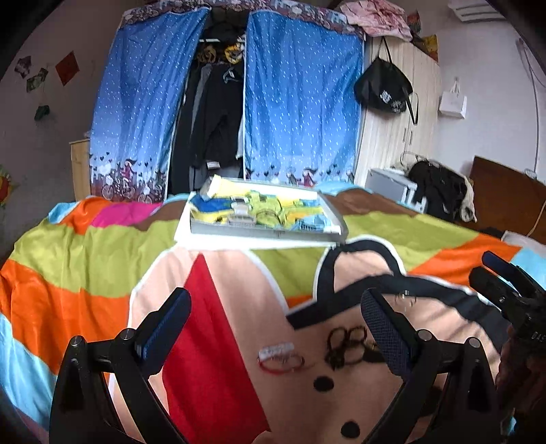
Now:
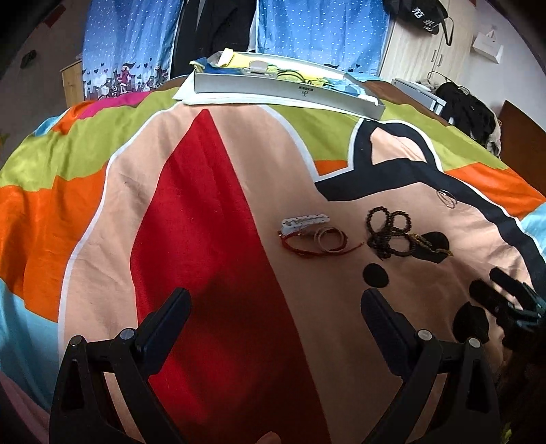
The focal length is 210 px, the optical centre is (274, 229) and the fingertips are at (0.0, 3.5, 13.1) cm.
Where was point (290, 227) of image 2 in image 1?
[264, 355]
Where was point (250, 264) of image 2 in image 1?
[238, 380]
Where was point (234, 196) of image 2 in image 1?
[225, 333]
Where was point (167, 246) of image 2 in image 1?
[183, 370]
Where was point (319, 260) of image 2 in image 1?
[286, 375]
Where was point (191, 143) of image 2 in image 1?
[192, 287]
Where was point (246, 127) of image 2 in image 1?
[233, 274]
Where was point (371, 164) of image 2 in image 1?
[333, 292]
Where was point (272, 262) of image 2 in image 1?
[252, 380]
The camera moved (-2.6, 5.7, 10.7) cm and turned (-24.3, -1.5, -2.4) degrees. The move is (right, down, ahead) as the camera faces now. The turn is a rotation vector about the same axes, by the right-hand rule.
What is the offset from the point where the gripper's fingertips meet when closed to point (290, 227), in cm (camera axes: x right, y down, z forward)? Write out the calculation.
In image 1: (264, 355)
Lens distortion: too large to triangulate
Depth ≈ 20.5 cm
Right of the camera = (x - centre x) * depth / focal length = (290 - 274) * 20.5 / 210 = 1.6 cm
Down from the camera = (y - centre y) * depth / focal length = (227 - 229) * 20.5 / 210 = -0.2 cm
Offset = (right, down, depth) - fingertips = (1.6, -0.2, 20.5) - (0.0, 3.5, 13.1) = (1.6, -3.7, 7.4) cm
Between the fingers? no
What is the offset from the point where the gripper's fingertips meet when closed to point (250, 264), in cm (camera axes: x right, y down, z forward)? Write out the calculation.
In image 1: (238, 380)
Lens distortion: too large to triangulate
Depth ≈ 16.6 cm
Right of the camera = (x - centre x) * depth / focal length = (250 - 274) * 16.6 / 210 = -1.9 cm
Down from the camera = (y - centre y) * depth / focal length = (264 - 229) * 16.6 / 210 = 2.8 cm
Offset = (right, down, depth) - fingertips = (-1.9, 2.8, 16.6) - (0.0, 3.5, 13.1) = (-1.9, -0.7, 3.5) cm
Between the fingers? no
